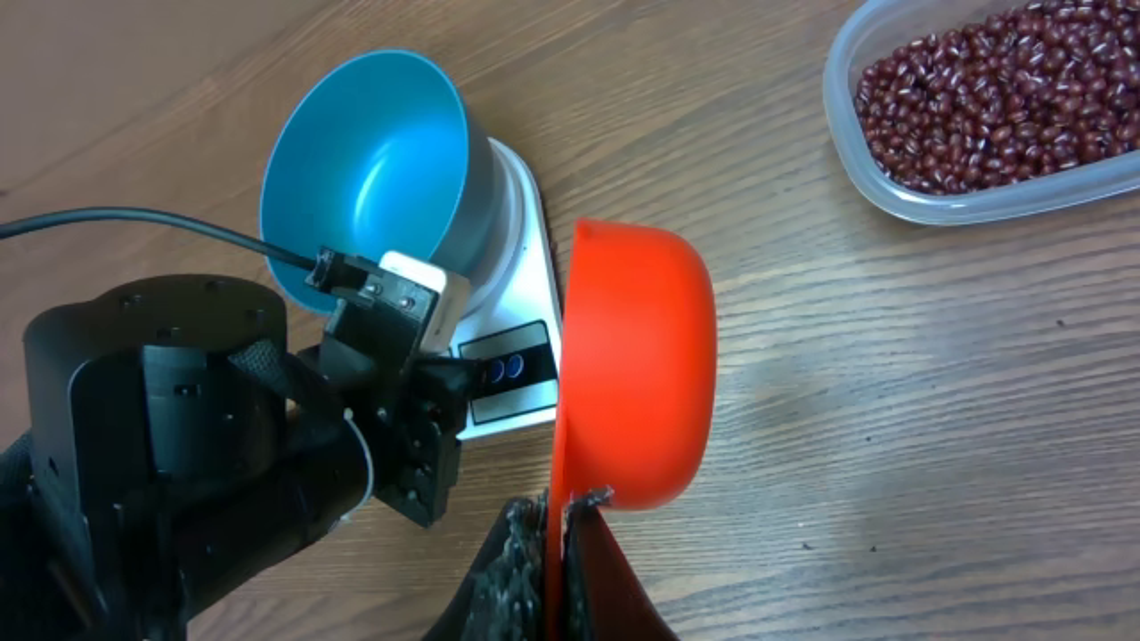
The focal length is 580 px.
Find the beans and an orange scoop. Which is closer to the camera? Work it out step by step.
Beans: pixel (998, 97), depth ≈ 25.9 cm
Orange scoop: pixel (633, 364), depth ≈ 10.0 cm
Comparison: 10.0 < 25.9
Closer: orange scoop
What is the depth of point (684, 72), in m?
0.38
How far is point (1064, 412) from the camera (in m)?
0.27
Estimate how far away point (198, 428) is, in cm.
18.2
